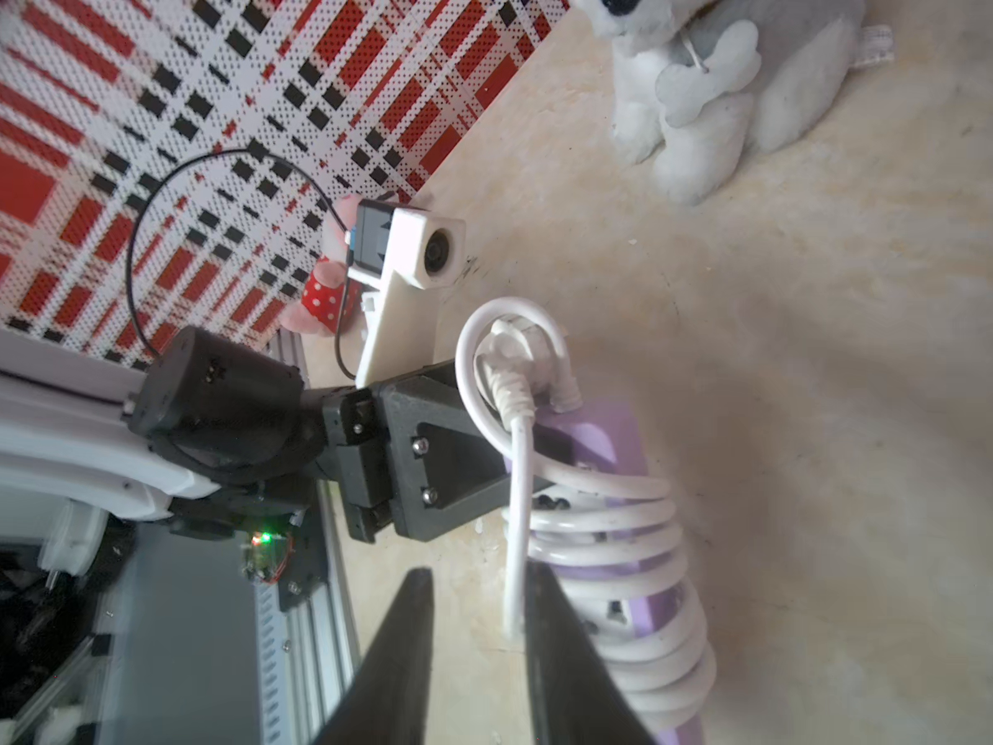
> Distance from the jaw tips to the grey husky plush along the approach axis? Use cm. Digits only.
21.8
> How do I reposition the tool tip sideways and up or down so it's aimed at the grey husky plush? Use cm. Digits only. Count right and down as positive.
[+14.1, -12.2]
